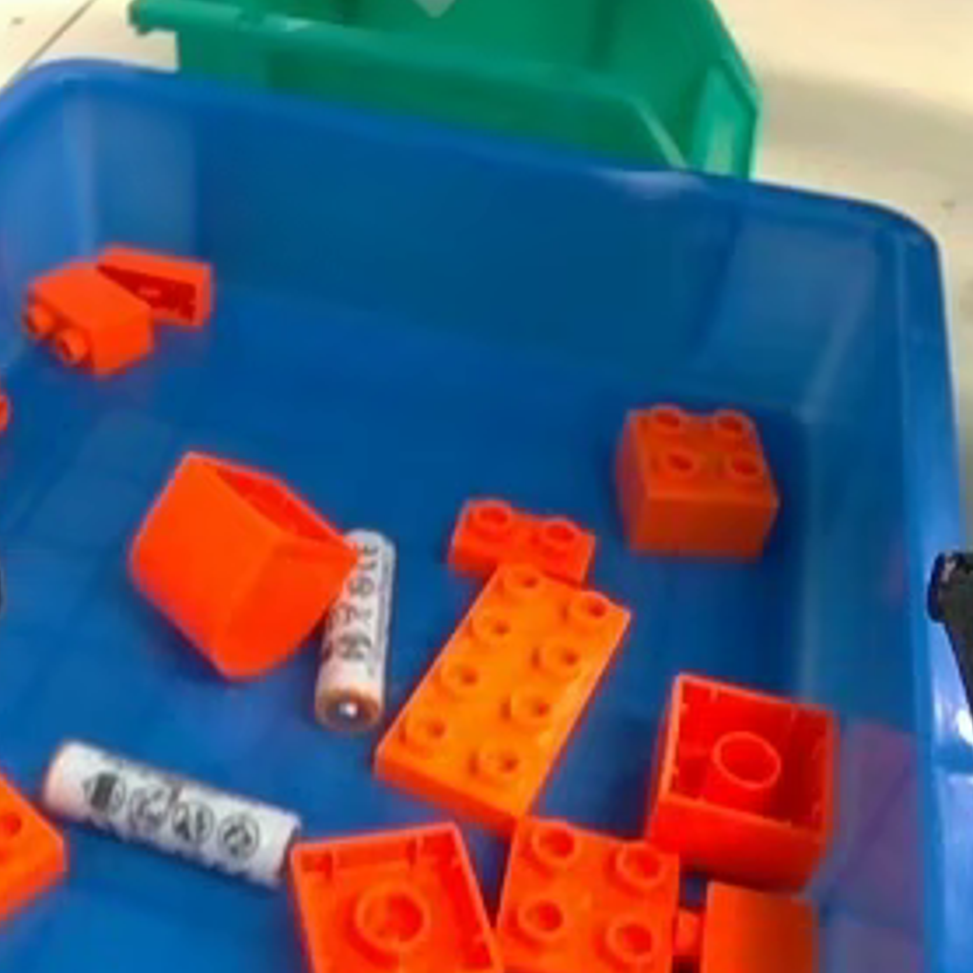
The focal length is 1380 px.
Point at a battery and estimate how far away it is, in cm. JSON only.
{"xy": [159, 810], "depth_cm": 24.5}
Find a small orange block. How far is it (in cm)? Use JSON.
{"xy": [393, 918], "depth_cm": 23.1}
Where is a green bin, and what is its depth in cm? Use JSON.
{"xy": [579, 40], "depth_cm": 44.3}
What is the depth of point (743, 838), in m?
0.23
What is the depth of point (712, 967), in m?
0.22
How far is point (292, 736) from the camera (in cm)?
27.1
